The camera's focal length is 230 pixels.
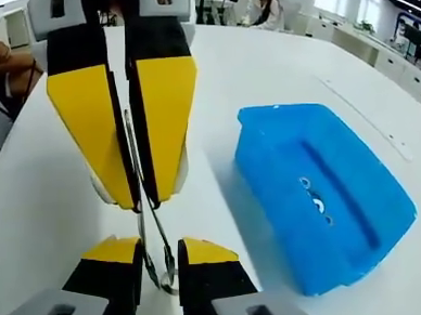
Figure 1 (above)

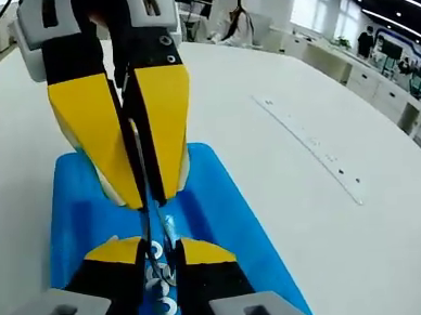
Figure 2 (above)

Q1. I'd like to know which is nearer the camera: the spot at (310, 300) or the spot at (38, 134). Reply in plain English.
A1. The spot at (310, 300), by the look of it.

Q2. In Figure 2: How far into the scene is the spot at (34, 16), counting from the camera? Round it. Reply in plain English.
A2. The spot at (34, 16) sits about 6 cm away.

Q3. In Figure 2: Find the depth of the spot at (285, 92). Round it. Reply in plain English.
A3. Somewhere near 52 cm.

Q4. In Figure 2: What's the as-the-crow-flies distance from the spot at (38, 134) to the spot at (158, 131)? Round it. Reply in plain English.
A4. That's roughly 24 cm.

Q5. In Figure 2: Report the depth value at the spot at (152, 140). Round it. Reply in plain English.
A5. Looks like 7 cm.

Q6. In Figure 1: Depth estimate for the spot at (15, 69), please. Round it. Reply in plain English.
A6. I'd estimate 50 cm.

